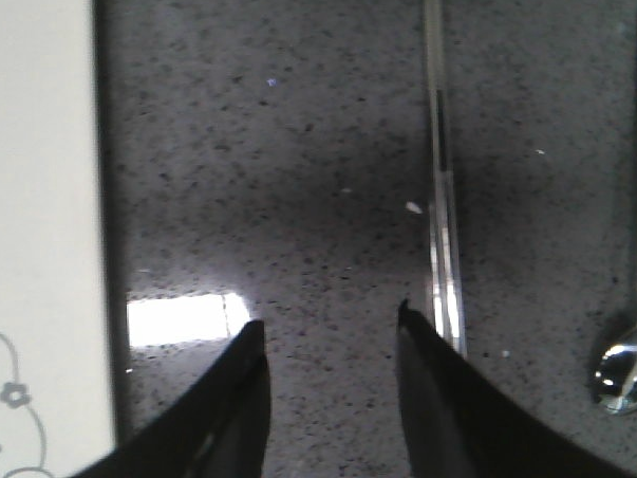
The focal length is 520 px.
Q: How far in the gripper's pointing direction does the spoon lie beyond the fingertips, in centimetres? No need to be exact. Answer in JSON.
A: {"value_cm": 10}
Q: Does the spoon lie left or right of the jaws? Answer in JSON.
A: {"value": "right"}
